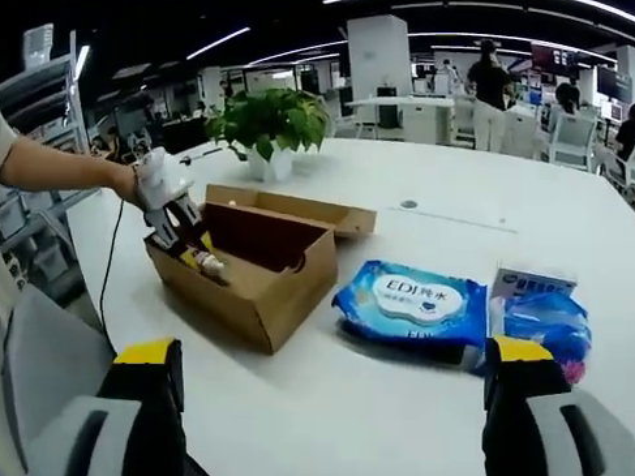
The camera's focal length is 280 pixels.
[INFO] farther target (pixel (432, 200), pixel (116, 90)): pixel (116, 90)
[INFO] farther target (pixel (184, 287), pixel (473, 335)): pixel (184, 287)
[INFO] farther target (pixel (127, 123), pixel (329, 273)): pixel (127, 123)
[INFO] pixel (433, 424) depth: 20cm
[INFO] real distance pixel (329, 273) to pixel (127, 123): 627cm
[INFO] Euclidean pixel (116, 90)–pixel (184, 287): 639cm
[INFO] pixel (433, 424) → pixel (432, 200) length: 50cm
